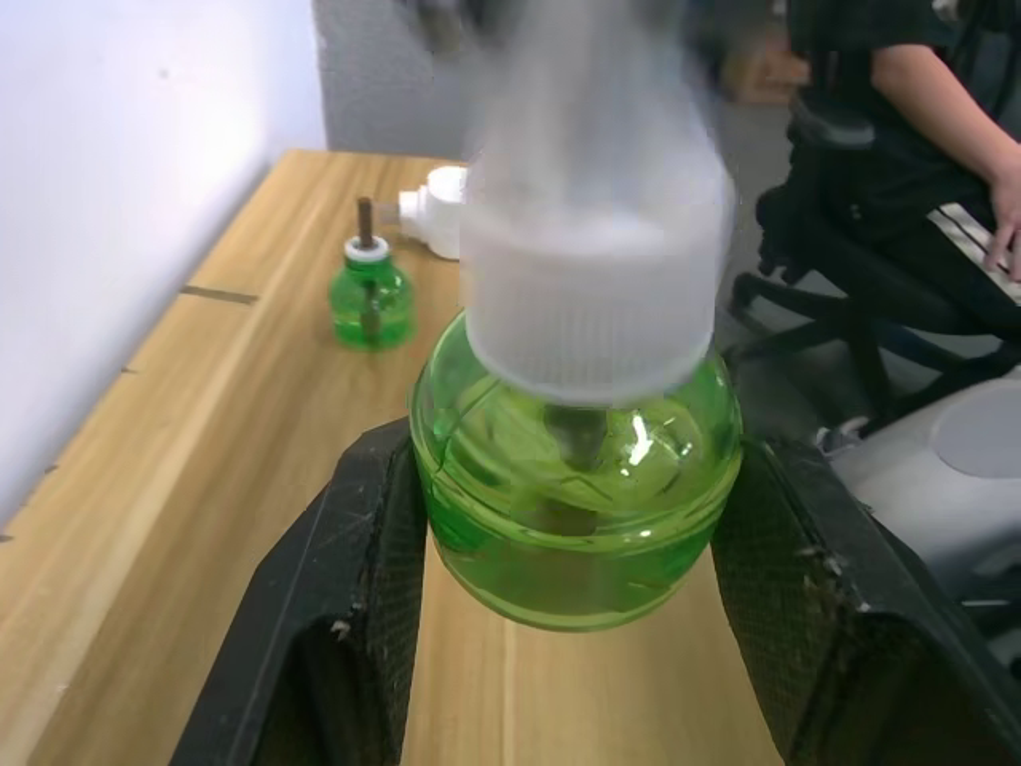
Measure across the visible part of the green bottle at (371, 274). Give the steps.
Physical size: about 3.2 cm
Opposite edges: (332, 280), (399, 270)
Size in pixels = sqrt((399 - 332)^2 + (280 - 270)^2) = 68 px
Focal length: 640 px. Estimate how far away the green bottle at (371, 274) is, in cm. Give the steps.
Distance from the camera = focal length * physical size / size in pixels = 640 * 3.2 / 68 = 30.1 cm
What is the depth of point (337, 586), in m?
0.061
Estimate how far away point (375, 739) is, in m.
0.065
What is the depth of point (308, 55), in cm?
58.0
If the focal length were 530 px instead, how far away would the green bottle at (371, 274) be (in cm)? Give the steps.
Distance from the camera = focal length * physical size / size in pixels = 530 * 3.2 / 68 = 24.9 cm
